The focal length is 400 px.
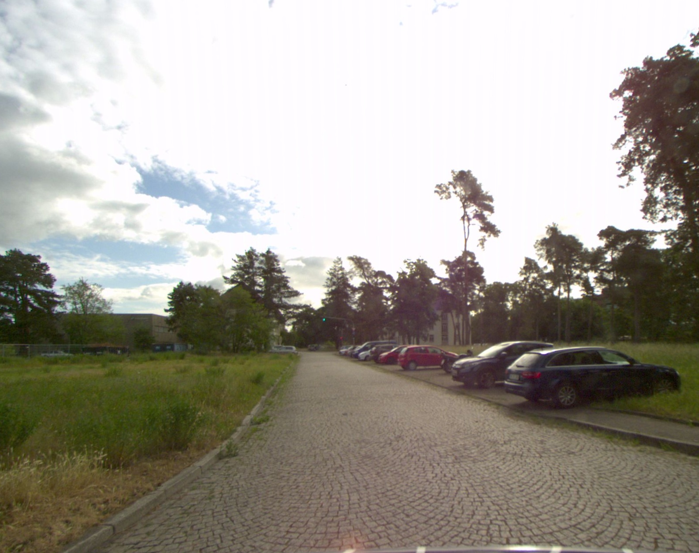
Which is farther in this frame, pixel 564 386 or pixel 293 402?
pixel 293 402

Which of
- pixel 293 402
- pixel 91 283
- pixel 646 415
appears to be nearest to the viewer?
pixel 646 415

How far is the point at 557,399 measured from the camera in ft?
27.0

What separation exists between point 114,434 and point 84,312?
9241 centimetres

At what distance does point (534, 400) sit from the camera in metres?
8.36

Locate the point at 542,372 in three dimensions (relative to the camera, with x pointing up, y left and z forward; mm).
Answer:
(-2175, -4504, 8470)

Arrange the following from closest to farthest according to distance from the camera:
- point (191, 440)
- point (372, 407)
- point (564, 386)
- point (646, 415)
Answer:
point (191, 440), point (646, 415), point (564, 386), point (372, 407)

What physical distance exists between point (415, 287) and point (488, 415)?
2698 inches

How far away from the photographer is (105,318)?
83.0 metres

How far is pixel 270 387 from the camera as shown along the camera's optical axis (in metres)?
15.1

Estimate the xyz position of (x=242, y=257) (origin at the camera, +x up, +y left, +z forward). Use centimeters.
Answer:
(311, 1957, 8490)

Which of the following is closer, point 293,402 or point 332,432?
point 332,432

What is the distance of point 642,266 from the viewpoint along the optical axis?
52.7 metres

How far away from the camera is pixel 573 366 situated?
850cm

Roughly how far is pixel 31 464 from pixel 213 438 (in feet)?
7.46

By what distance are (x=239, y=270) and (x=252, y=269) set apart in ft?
9.26

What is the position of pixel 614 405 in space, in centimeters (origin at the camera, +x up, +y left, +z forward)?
(-301, -637, 833)

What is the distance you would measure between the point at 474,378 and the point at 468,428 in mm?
5964

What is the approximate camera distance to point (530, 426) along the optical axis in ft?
23.5

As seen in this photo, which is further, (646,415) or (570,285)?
(570,285)

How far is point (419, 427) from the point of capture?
24.4 ft

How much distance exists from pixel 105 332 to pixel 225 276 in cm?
2423

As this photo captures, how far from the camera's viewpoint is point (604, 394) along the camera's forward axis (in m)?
8.30
